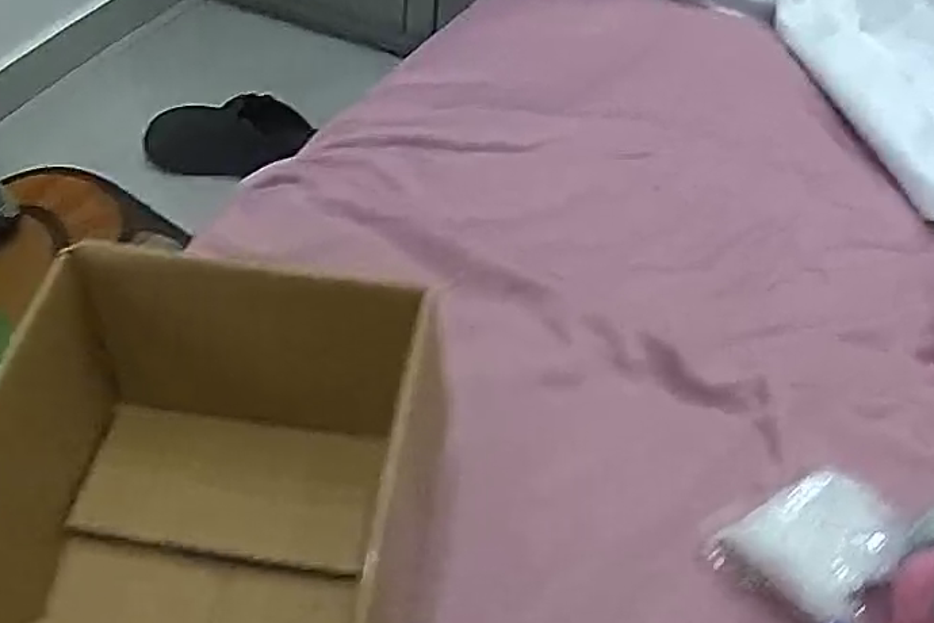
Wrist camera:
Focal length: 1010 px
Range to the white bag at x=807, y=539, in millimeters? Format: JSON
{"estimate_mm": 385}
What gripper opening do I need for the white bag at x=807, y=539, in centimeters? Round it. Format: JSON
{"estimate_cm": 5}
